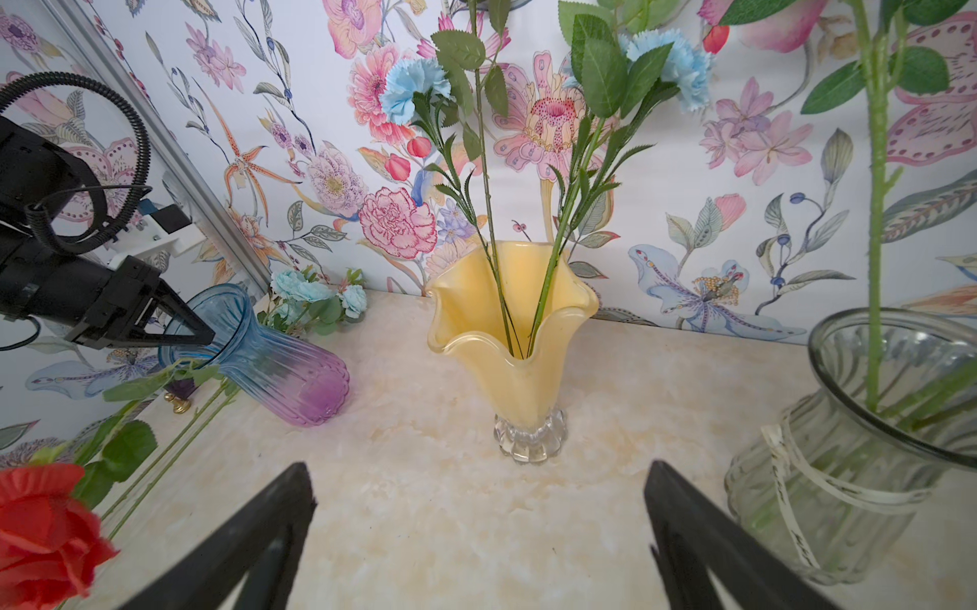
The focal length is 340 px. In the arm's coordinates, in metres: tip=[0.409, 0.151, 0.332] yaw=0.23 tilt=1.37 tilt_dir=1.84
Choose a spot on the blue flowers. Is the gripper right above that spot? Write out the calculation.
Blue flowers: at (407, 92)
Going straight down, the gripper lands: below the picture
Error right in the picture ≈ -0.058 m
Error up in the picture ≈ 0.305 m
Picture right, in the arm's axes = (cos(yaw), sin(yaw)) = (cos(0.23), sin(0.23)) = (0.974, 0.228)
Picture up, in the arm's axes = (-sin(yaw), cos(yaw)) = (-0.228, 0.974)
Move = error right * picture right + error up * picture up = -0.058 * (0.974, 0.228) + 0.305 * (-0.228, 0.974) = (-0.126, 0.284) m
New position = tip + move = (0.409, 0.151) + (-0.126, 0.284) = (0.283, 0.435) m
Length of the move = sqrt((-0.126)^2 + 0.284^2) = 0.311 m
Lined up (within 0.02 m)? 0.311 >= 0.02, so no
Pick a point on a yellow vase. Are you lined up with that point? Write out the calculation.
Yellow vase: at (476, 322)
Going straight down, the gripper lands: below the picture
Error right in the picture ≈ -0.032 m
Error up in the picture ≈ 0.214 m
Picture right, in the arm's axes = (cos(yaw), sin(yaw)) = (cos(0.23), sin(0.23)) = (0.974, 0.228)
Picture up, in the arm's axes = (-sin(yaw), cos(yaw)) = (-0.228, 0.974)
Move = error right * picture right + error up * picture up = -0.032 * (0.974, 0.228) + 0.214 * (-0.228, 0.974) = (-0.080, 0.201) m
New position = tip + move = (0.409, 0.151) + (-0.080, 0.201) = (0.329, 0.352) m
Length of the move = sqrt((-0.080)^2 + 0.201^2) = 0.216 m
Lined up (within 0.02 m)? 0.216 >= 0.02, so no
